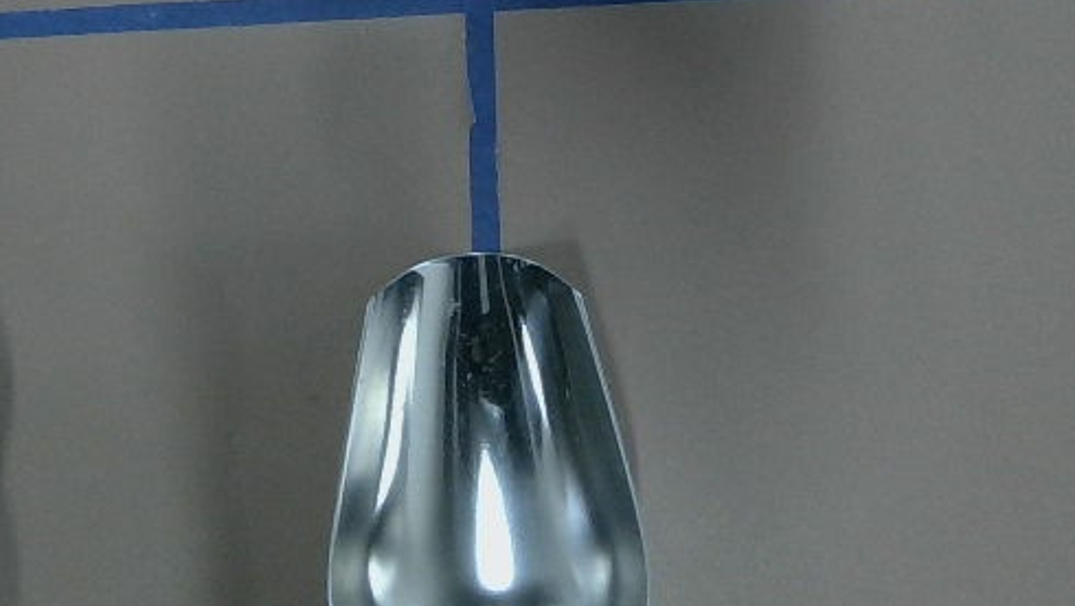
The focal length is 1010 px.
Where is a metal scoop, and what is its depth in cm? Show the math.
Pixel: (483, 490)
Edges: (343, 468), (628, 468)
Apparent span = 628 − 343 = 285 px
Actual span ≈ 9.3 cm
Depth = focal length × actual span / apparent span = 1010 × 9.3 / 285 = 33.0 cm
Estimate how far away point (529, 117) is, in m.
0.356
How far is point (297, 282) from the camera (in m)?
0.362
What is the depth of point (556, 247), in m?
0.353
